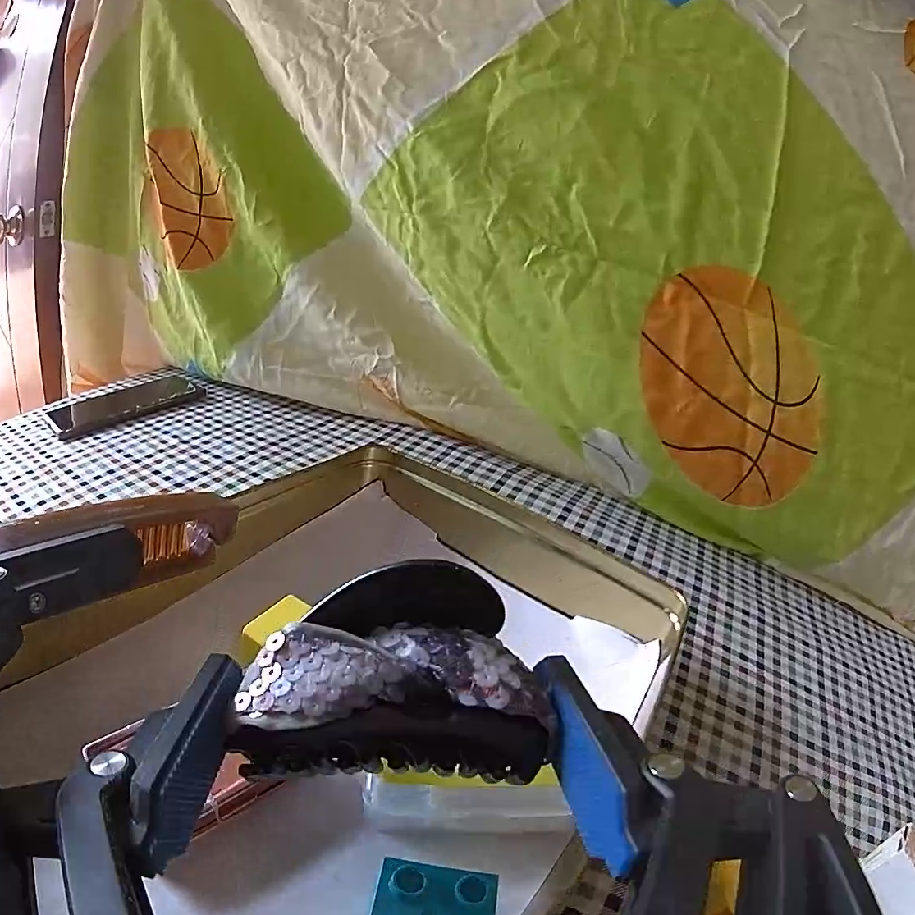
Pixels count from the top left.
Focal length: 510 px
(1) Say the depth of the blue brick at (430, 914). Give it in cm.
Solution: 9.3 cm.
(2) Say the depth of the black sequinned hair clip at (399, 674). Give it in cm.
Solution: 9.7 cm.
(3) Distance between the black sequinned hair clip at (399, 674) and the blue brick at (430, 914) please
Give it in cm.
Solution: 6.2 cm.
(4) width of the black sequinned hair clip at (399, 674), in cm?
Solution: 4.2 cm.
